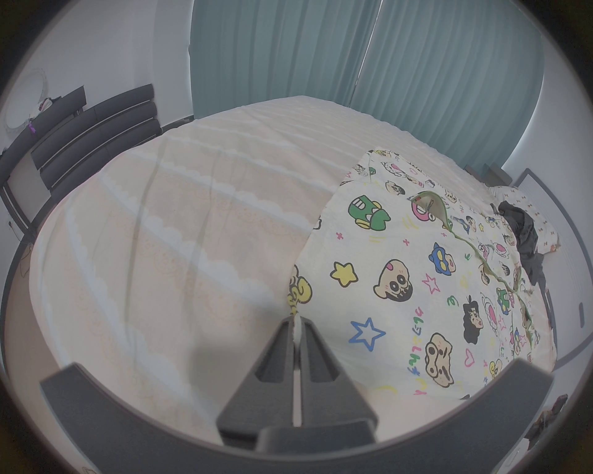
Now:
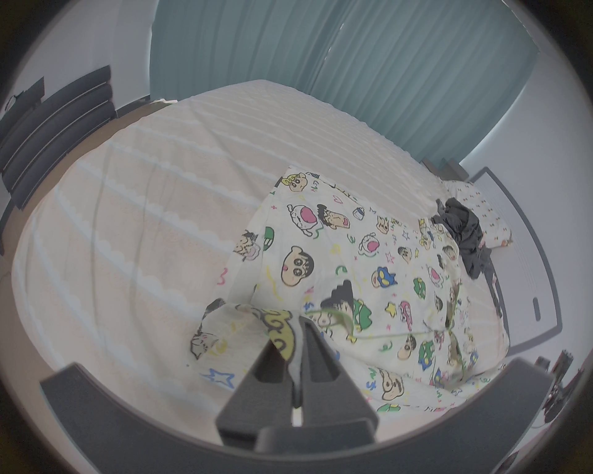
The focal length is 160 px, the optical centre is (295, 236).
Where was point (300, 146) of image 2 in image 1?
[362, 147]
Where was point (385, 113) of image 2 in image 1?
[424, 121]
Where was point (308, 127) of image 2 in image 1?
[361, 132]
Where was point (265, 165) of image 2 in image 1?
[337, 159]
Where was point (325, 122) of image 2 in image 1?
[374, 129]
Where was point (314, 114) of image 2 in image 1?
[361, 123]
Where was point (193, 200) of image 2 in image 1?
[270, 182]
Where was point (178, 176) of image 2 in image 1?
[248, 161]
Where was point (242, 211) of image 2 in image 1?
[328, 197]
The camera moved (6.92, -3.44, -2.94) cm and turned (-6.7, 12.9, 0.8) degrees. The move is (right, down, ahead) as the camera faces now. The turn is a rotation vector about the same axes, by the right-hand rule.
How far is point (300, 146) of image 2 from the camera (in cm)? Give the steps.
Match in image 1: (362, 147)
Lens distortion: too large to triangulate
Estimated depth ~ 37.5 cm
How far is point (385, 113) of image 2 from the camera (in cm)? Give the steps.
Match in image 1: (424, 121)
Lens distortion: too large to triangulate
Estimated depth ~ 101.5 cm
